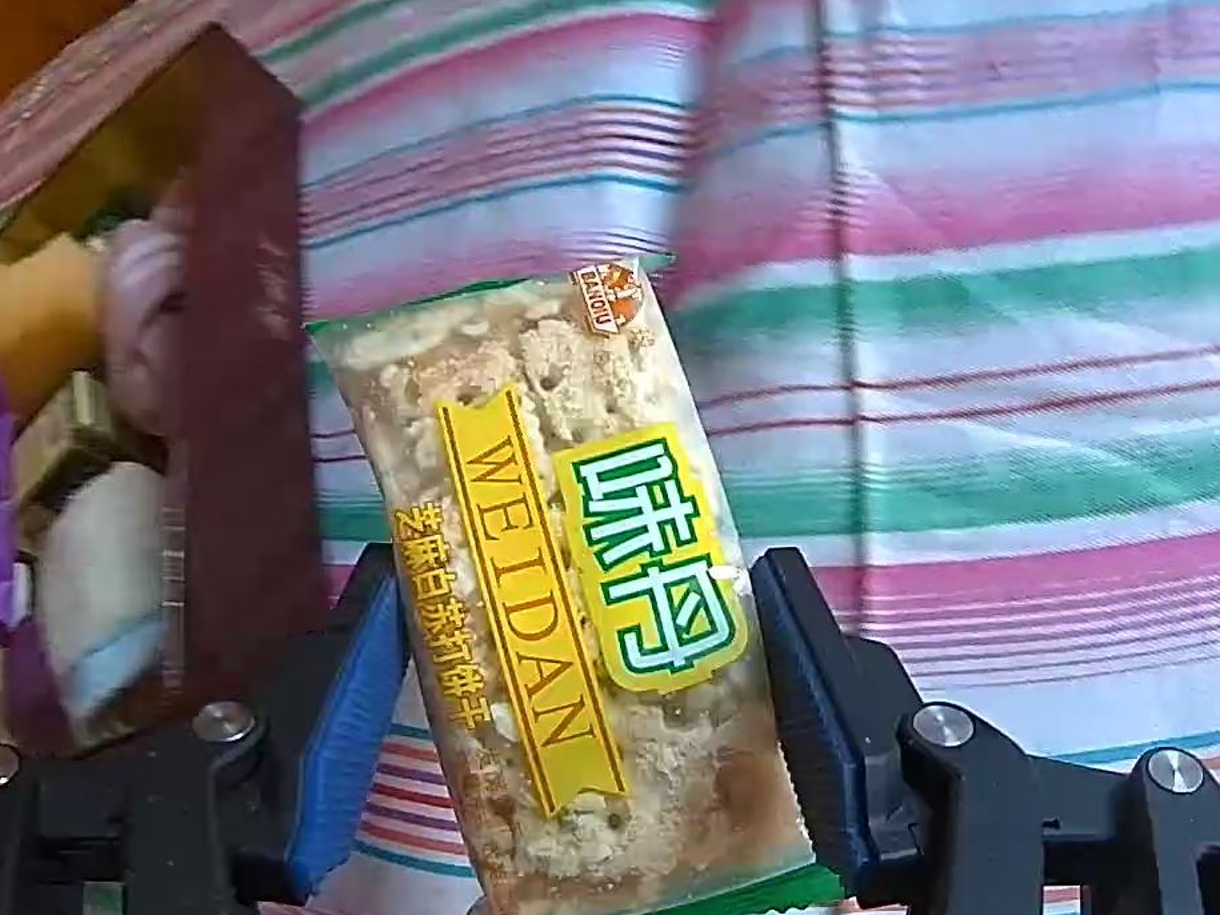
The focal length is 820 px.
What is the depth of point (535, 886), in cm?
9.4
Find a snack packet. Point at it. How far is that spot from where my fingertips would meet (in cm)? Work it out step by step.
Where the fingertips would meet: pixel (586, 576), depth ≈ 12.9 cm
Snack packet: pixel (571, 567), depth ≈ 10.8 cm
Forward = object depth − fingertip depth = 10.8 − 12.9 = -2.1 cm
Right of the fingertips ≈ -0.2 cm
Down from the fingertips ≈ -0.7 cm
Straight-line distance = √(forward² + right² + down²) = √((-2.1)² + (-0.2)² + (-0.7)²) = 2.2 cm
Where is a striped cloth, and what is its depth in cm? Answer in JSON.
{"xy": [1134, 146], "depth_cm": 16.0}
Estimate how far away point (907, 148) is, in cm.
18.5
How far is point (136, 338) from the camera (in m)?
0.24
